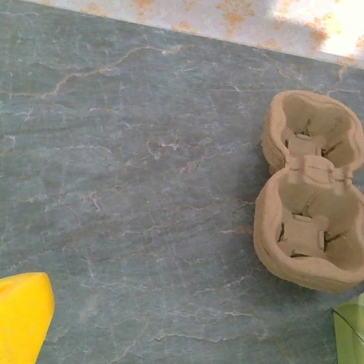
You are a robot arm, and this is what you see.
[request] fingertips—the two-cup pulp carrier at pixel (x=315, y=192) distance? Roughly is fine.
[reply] Approximately 0.26 meters
